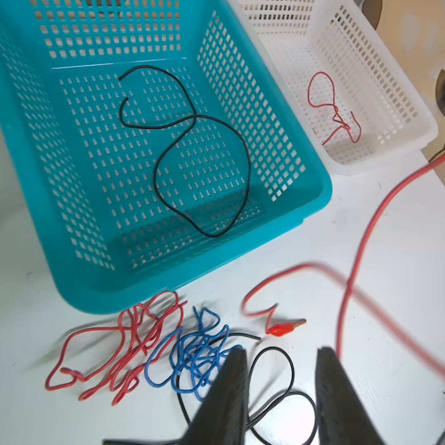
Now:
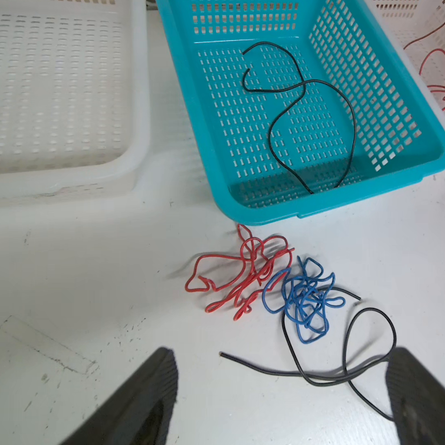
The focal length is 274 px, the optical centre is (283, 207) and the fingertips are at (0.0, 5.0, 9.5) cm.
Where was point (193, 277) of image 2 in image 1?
[55, 370]
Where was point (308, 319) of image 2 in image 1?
[203, 377]
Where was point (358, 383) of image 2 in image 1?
[260, 427]
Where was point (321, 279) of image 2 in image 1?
[215, 333]
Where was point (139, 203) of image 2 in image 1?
out of view
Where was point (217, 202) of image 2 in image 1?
[66, 298]
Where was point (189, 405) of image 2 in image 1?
out of view
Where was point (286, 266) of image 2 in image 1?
[177, 325]
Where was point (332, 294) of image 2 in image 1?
[230, 342]
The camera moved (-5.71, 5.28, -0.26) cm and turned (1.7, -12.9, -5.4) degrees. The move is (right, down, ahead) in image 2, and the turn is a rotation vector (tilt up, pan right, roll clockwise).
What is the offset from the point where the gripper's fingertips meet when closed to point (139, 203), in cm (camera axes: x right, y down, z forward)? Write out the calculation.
Same point in image 1: out of view, so can't triangulate
Depth: about 30.4 cm
Right of the camera = (x - centre x) * depth / focal length = (139 - 283) * 30.4 / 274 = -16.0 cm
Down from the camera = (y - centre y) * depth / focal length = (203 - 207) * 30.4 / 274 = -0.4 cm
From the fingertips = (right, down, depth) - fingertips = (-16.0, -0.4, 30.4) - (0.0, 5.0, 9.5) = (-16.0, -5.4, 20.9) cm
Between the fingers? no
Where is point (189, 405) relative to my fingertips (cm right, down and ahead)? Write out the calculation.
Same point in image 1: out of view, so can't triangulate
Depth: about 24.5 cm
Right of the camera: about -8.4 cm
Down from the camera: about 16.6 cm
From the fingertips = (right, down, depth) - fingertips = (-8.4, 16.6, 24.5) - (0.0, 5.0, 9.5) = (-8.4, 11.6, 15.0) cm
Between the fingers? no
